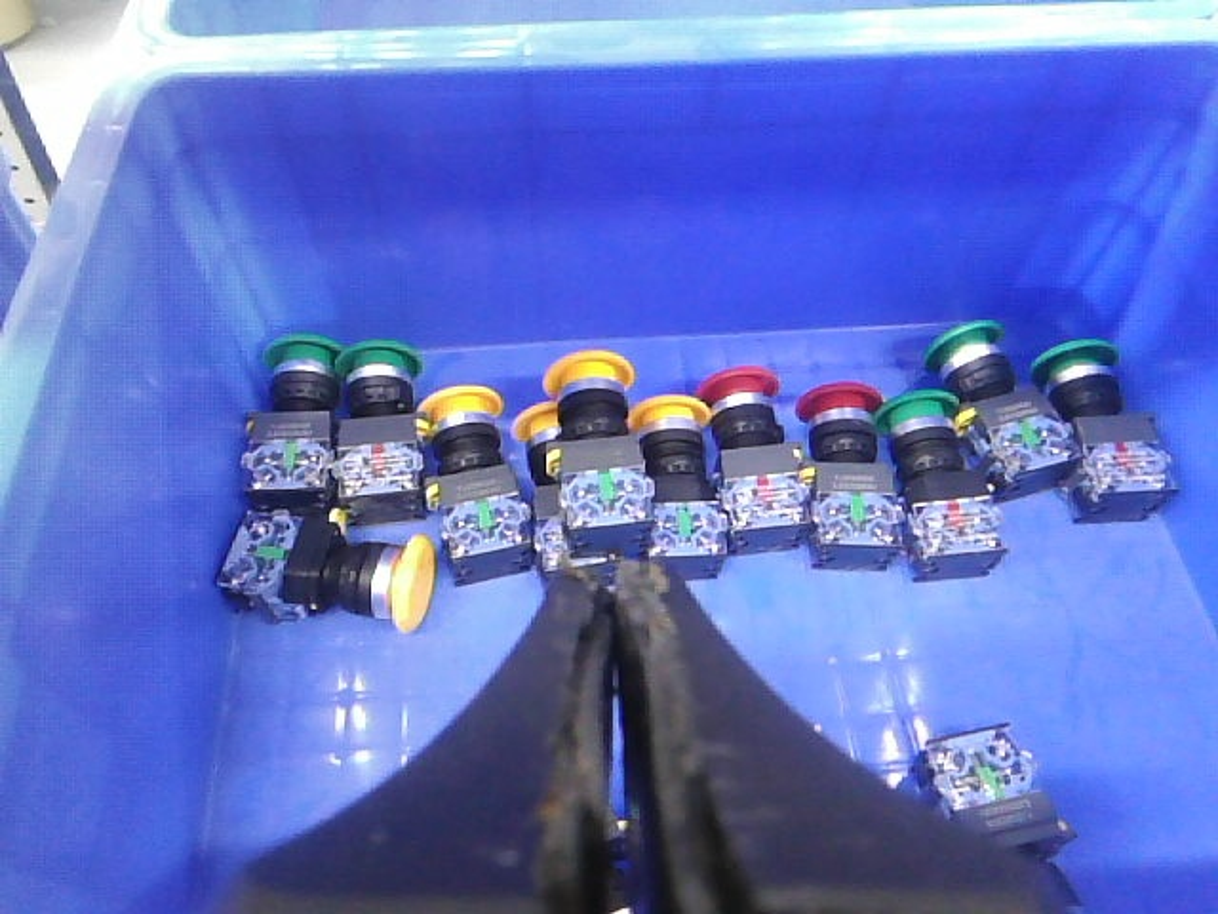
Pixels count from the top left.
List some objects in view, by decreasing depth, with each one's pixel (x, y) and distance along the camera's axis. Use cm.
1. blue plastic bin: [819, 212], 40.4 cm
2. blue plastic bin: [16, 231], 34.0 cm

